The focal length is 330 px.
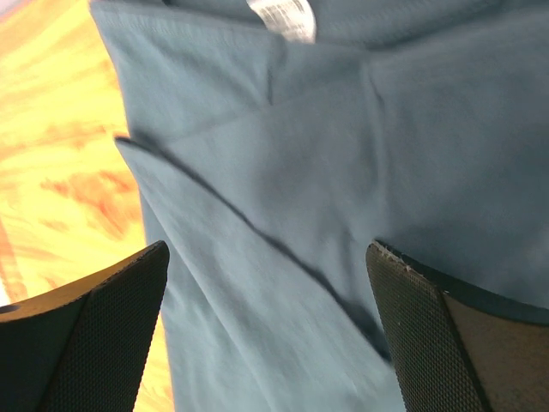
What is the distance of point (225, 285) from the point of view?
0.217 meters

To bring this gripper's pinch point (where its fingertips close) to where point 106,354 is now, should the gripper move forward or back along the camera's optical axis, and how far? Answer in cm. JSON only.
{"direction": "back", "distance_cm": 5.6}

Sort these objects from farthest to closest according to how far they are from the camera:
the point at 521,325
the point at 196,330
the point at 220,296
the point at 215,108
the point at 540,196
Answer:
the point at 196,330 → the point at 220,296 → the point at 215,108 → the point at 540,196 → the point at 521,325

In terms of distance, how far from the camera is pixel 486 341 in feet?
0.223

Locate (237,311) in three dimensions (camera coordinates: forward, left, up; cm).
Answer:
(21.8, 2.2, -7.0)

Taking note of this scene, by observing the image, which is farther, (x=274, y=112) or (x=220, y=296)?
(x=220, y=296)

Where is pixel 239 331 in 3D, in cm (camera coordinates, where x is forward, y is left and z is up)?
(22.3, 2.1, -8.5)

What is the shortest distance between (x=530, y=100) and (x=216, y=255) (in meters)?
0.173

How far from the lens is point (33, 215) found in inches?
12.94

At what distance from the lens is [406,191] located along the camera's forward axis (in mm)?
142

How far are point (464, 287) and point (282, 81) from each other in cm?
11.4

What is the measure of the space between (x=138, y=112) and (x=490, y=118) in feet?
0.618

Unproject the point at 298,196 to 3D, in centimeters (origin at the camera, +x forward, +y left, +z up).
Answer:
(16.9, -1.4, 0.4)

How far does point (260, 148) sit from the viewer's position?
0.567 feet

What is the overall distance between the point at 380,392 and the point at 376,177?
0.389 ft

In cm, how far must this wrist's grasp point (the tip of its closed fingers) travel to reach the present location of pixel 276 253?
4.0

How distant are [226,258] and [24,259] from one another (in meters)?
0.302

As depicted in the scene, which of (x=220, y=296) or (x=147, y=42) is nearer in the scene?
(x=147, y=42)

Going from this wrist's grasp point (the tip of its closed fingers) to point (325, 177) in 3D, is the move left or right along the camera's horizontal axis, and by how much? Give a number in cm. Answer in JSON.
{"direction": "right", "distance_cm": 2.7}

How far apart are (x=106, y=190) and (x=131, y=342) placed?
0.571 ft

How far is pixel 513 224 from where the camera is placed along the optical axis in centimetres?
12.5

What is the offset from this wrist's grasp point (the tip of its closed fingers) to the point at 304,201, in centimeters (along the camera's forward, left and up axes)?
(2.0, -1.8, 2.2)

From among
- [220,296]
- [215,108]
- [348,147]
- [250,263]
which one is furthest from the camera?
[220,296]

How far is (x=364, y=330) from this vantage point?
0.172 m

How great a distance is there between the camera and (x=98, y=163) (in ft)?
0.814

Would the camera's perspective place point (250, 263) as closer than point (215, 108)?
No

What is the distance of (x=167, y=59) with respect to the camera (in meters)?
0.186
